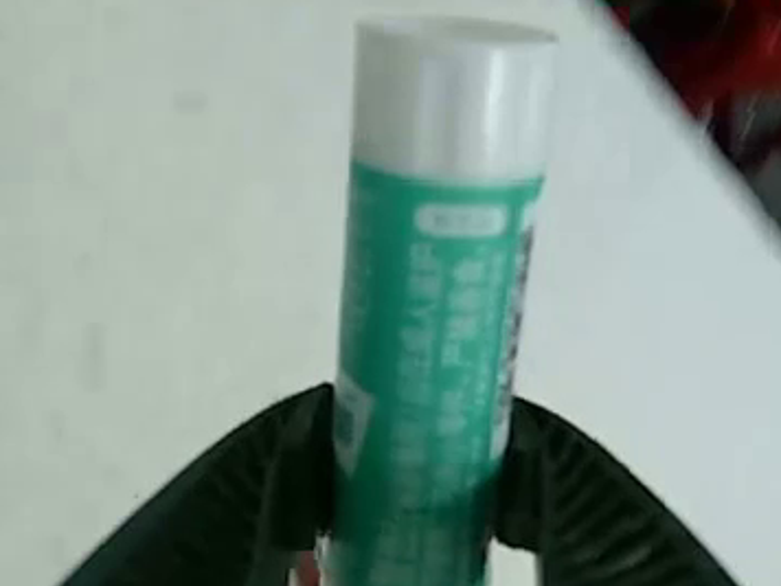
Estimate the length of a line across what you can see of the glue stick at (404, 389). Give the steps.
Real span: about 2.2 cm
Edges: (335, 385), (510, 397)
Span in pixels = sqrt((510 - 335)^2 + (397 - 385)^2) = 175 px
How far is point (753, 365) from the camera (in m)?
0.446
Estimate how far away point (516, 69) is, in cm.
10.8
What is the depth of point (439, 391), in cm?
11.9
